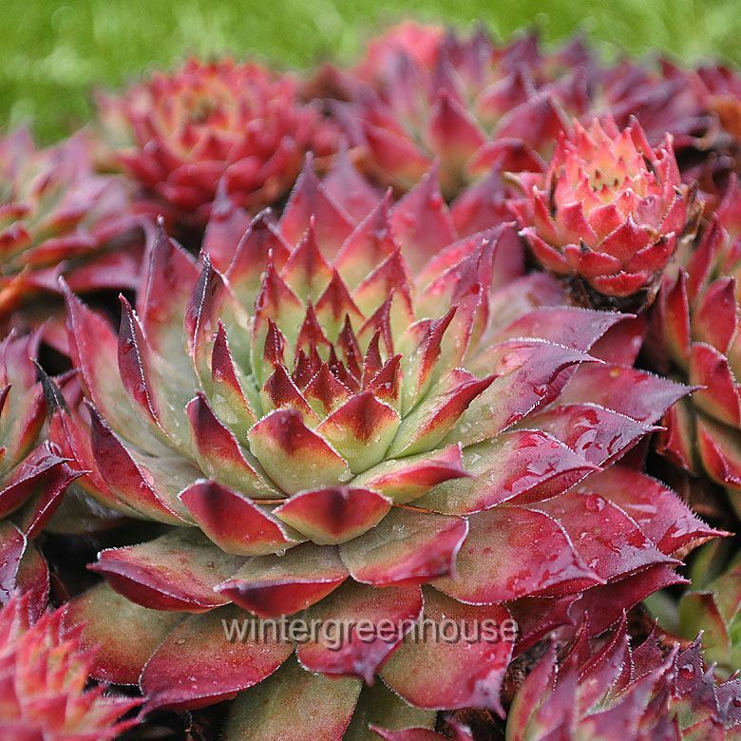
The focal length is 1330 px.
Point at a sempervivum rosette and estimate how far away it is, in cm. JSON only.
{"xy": [356, 468], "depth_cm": 22.5}
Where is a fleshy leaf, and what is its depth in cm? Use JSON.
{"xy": [170, 572], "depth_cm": 21.5}
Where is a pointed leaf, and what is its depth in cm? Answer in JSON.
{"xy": [207, 662], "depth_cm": 21.4}
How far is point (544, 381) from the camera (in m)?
0.222
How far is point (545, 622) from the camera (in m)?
0.215
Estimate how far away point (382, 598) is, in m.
0.215
